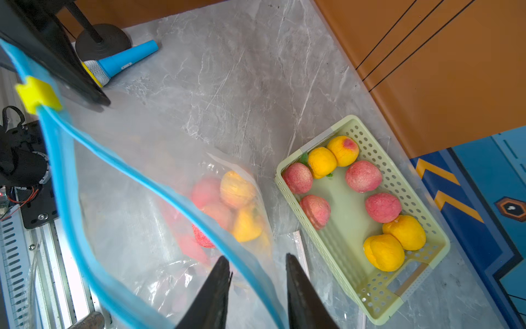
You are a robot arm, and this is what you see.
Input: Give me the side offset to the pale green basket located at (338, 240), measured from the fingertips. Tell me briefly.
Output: 6.8 in to the right or so.
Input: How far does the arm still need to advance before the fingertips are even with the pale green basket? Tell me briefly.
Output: That'd be 8.8 in.
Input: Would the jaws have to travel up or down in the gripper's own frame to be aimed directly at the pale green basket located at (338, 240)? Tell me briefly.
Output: It's down.
